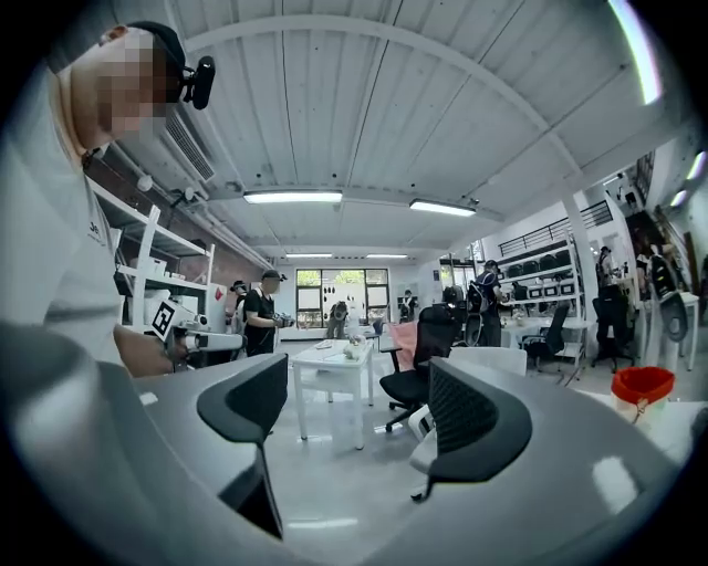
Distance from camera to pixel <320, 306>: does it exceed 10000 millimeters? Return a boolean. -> false
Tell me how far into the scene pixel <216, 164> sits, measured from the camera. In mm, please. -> 1467 millimeters
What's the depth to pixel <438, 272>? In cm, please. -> 528 centimeters
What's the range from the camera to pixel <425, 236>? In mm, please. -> 4126 millimeters
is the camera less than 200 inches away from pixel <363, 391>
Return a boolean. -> true
